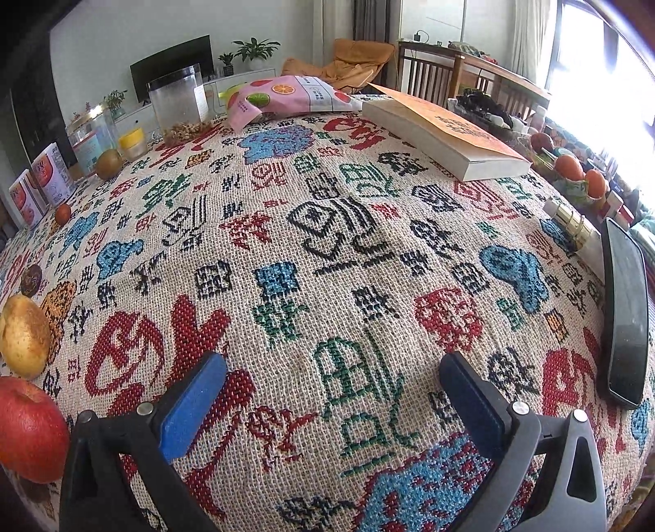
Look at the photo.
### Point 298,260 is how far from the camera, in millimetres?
145 millimetres

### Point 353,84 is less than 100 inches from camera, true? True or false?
true

